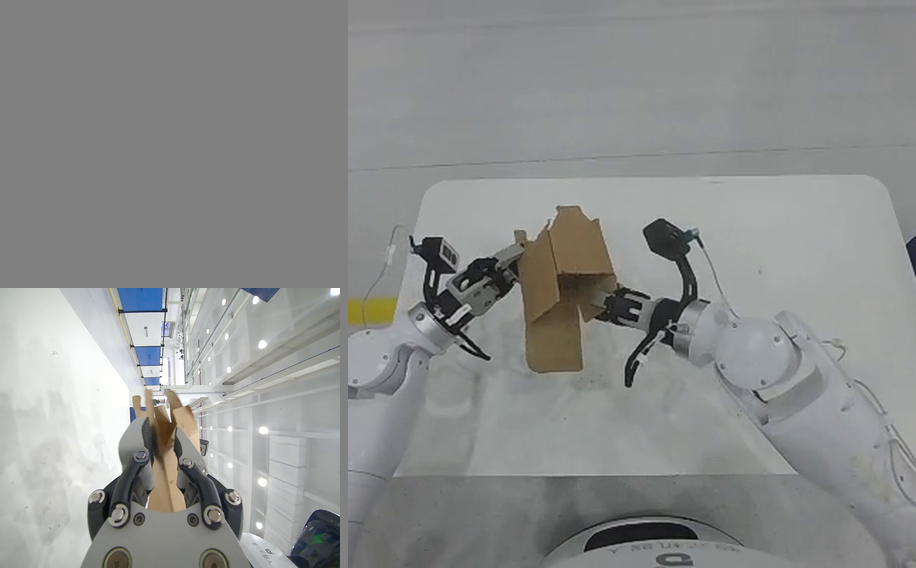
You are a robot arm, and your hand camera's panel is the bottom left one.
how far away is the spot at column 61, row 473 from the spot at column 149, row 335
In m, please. About 4.49 m, straight-line.
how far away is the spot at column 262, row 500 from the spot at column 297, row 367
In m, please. About 3.60 m, straight-line.
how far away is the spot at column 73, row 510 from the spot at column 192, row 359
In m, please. About 7.30 m, straight-line.
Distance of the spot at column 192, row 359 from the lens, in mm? The camera is 6289 mm from the spot at column 192, row 359.
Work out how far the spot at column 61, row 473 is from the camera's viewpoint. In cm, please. 23 cm from the camera.
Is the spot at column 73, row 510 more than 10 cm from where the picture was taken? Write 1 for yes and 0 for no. 1
